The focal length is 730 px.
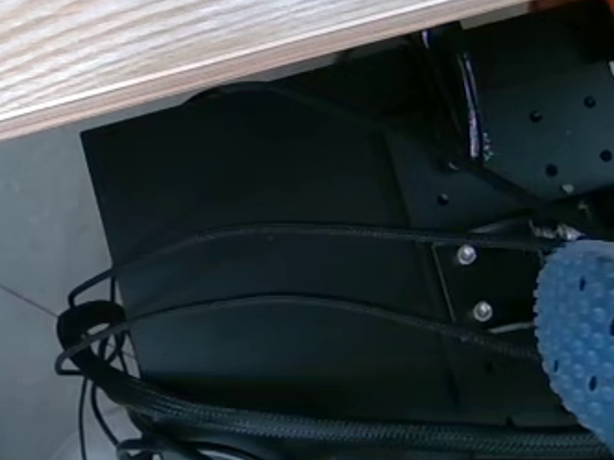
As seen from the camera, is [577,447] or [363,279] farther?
[363,279]

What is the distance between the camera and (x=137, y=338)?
1.242ft

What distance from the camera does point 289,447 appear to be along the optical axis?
0.380 m

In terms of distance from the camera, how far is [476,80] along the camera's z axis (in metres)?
0.399

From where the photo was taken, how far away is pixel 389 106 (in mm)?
402

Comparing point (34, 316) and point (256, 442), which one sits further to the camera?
point (34, 316)

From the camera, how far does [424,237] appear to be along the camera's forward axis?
0.388 metres

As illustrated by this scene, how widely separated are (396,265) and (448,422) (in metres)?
0.087

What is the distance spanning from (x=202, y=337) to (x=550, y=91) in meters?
0.224

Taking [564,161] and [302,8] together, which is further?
[564,161]

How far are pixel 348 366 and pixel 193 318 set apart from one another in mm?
86

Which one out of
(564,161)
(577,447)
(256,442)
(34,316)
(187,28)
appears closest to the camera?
(187,28)

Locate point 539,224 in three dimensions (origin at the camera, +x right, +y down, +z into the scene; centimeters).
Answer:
(11.4, -0.3, 38.1)

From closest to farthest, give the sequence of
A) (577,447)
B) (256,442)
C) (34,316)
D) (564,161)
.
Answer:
(577,447) < (256,442) < (564,161) < (34,316)

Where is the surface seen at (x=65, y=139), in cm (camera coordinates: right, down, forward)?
(-29.1, -11.0, 85.2)

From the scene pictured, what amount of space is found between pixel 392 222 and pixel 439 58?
0.087m

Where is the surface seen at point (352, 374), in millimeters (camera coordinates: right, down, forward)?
(23, 76, 390)

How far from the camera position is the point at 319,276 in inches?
15.43

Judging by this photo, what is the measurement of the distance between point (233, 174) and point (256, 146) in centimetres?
1.9

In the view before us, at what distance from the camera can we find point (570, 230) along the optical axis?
0.359 metres

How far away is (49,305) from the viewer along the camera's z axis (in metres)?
0.839

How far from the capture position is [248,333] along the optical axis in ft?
1.263

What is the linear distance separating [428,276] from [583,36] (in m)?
0.153
